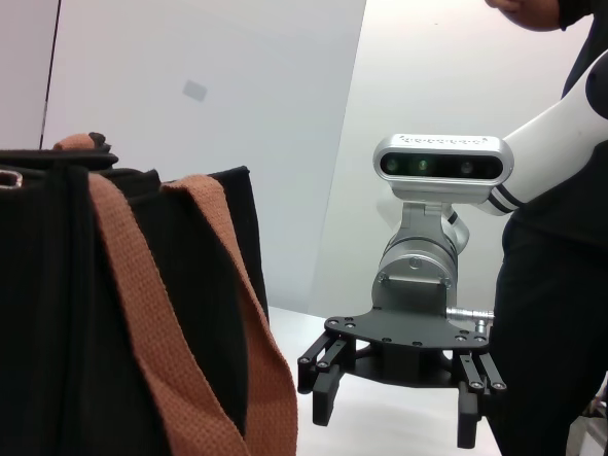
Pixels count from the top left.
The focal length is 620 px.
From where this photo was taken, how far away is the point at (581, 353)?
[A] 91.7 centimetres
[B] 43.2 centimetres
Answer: A
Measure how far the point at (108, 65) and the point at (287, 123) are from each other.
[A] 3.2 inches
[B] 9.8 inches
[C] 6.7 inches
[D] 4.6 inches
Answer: B
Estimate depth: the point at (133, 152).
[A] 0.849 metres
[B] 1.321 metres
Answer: A
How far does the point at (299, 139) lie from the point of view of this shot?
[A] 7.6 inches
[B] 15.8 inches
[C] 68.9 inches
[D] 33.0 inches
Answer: D
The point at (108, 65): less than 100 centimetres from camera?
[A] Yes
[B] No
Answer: A
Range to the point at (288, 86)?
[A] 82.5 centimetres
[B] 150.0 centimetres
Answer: A
